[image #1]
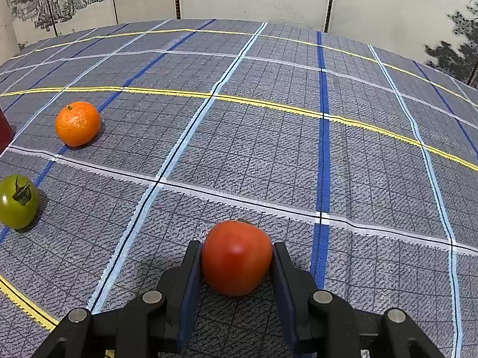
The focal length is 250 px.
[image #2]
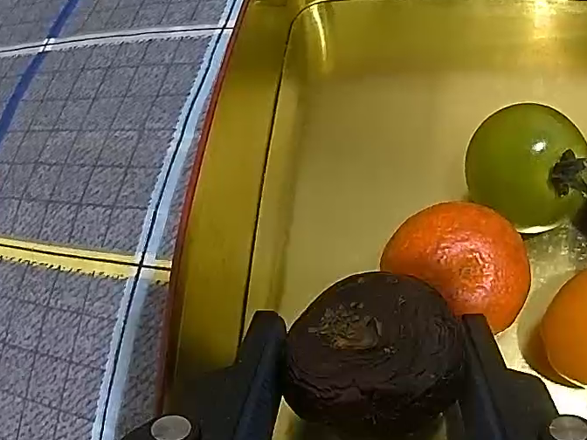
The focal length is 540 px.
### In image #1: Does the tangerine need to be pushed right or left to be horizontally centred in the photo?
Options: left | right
right

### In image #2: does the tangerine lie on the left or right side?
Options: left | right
right

